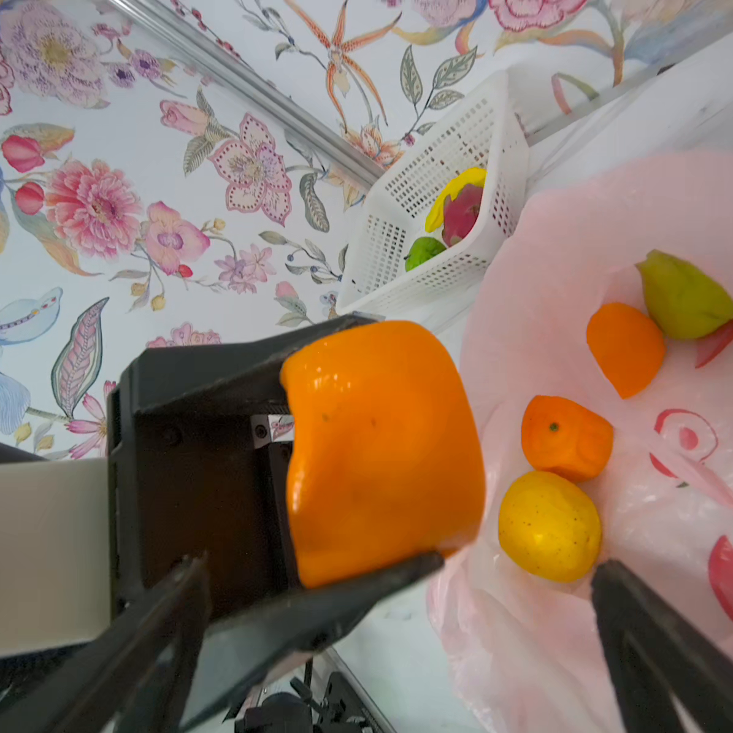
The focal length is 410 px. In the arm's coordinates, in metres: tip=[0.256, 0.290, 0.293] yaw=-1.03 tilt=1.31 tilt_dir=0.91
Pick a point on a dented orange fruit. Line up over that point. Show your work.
Dented orange fruit: at (382, 446)
Going straight down, the gripper lands at: (399, 588)
Offset right in the image ≈ 0.014 m, ignoring height (the point only appears left of the landing spot because of the viewpoint)
Offset up in the image ≈ 0.023 m
Image right, in the arm's axes = (cos(yaw), sin(yaw)) = (cos(-1.03), sin(-1.03)) = (0.515, -0.857)
Image up, in the arm's axes = (-sin(yaw), cos(yaw)) = (0.857, 0.515)
Move = offset right × image right + offset up × image up = 0.014 × (0.515, -0.857) + 0.023 × (0.857, 0.515) = (0.027, 0.000) m
Goal = tip + move = (0.256, 0.290) + (0.027, 0.000) = (0.283, 0.290) m
Length of the move = √(0.027² + 0.000²) = 0.027 m
Lined up to begin with (within 0.02 m)? 0.027 ≥ 0.02, so no
